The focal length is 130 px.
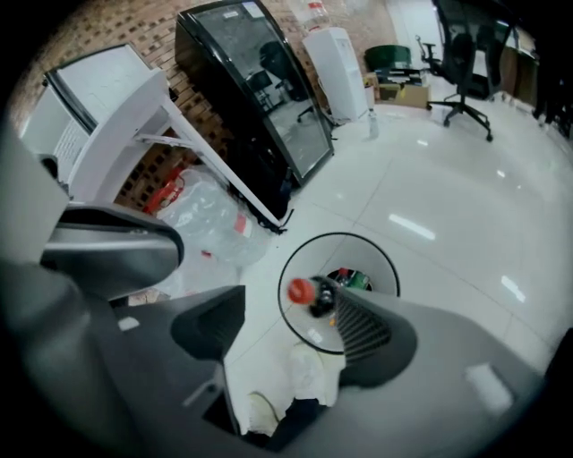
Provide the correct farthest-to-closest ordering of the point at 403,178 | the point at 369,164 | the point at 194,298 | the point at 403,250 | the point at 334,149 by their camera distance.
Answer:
the point at 334,149 > the point at 369,164 > the point at 403,178 > the point at 403,250 > the point at 194,298

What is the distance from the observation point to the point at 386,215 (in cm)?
49.8

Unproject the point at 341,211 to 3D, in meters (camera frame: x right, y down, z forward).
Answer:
(0.253, -0.059, 0.611)

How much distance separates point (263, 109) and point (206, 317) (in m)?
0.683

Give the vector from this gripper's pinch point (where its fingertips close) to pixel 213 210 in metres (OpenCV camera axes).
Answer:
(-0.252, -0.100, 0.330)

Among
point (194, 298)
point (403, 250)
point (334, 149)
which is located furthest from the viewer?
point (334, 149)

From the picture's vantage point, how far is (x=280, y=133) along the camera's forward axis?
0.576 m

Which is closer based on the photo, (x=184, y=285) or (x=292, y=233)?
(x=184, y=285)

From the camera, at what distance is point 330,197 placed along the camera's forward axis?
2.247 ft

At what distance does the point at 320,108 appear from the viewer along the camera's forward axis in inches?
24.99

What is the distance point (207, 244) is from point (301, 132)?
70.5cm

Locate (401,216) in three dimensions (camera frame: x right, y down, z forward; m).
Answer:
(0.468, -0.029, 0.461)

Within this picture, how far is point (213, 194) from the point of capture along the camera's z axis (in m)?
0.428

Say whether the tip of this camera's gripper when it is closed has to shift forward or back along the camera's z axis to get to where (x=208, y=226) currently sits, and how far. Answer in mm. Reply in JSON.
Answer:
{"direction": "forward", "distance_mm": 333}

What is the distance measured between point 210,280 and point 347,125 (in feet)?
5.028

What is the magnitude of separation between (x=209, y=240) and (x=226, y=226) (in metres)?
0.085

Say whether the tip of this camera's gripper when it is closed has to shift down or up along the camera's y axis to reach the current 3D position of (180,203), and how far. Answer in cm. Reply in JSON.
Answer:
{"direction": "up", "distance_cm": 11.9}

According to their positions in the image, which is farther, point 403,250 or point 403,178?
point 403,178

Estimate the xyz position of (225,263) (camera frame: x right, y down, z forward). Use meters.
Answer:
(-0.315, 0.199, 0.633)

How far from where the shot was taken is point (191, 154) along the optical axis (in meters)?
0.673

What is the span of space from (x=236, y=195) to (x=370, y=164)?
0.780 m

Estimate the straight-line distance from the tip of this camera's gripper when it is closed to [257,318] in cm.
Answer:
55.7

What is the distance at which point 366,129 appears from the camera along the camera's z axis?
87.2 centimetres

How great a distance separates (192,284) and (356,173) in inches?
37.75

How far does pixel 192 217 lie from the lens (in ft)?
1.311

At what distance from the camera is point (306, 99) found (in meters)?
0.561
